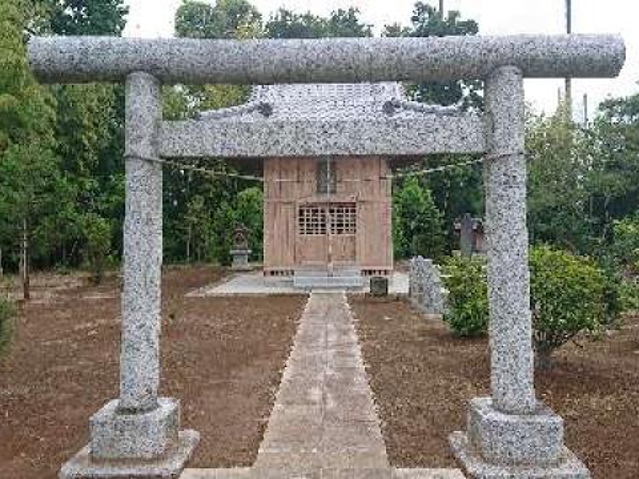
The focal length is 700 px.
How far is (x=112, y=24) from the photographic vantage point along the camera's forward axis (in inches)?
1416

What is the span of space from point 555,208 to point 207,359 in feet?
70.0

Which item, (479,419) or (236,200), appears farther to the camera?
(236,200)

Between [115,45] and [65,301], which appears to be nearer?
[115,45]

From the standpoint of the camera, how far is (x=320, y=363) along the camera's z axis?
32.0 feet

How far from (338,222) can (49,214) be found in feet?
29.6

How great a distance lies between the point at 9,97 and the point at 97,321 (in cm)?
1277

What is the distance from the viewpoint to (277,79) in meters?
5.98

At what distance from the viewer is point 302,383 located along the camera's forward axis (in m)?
8.58

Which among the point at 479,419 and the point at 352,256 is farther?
the point at 352,256

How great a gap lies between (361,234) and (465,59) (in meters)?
15.4

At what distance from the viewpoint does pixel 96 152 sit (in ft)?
109

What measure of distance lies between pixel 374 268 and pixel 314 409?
46.0 ft

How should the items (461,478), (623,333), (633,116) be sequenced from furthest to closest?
(633,116) → (623,333) → (461,478)

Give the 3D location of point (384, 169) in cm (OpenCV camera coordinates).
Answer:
(202, -219, 2184)

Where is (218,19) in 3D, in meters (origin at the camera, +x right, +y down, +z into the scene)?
(-6.74, -14.78, 46.61)

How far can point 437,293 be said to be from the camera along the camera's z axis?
15218 mm

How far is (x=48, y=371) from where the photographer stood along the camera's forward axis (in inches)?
390

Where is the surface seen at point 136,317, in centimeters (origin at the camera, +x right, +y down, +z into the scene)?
(-154, 66, 585)

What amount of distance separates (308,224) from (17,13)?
14142 millimetres

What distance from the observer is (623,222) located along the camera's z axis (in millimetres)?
11661

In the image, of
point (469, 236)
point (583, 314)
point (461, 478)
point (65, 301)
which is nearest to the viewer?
point (461, 478)

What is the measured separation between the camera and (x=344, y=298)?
18.1 metres
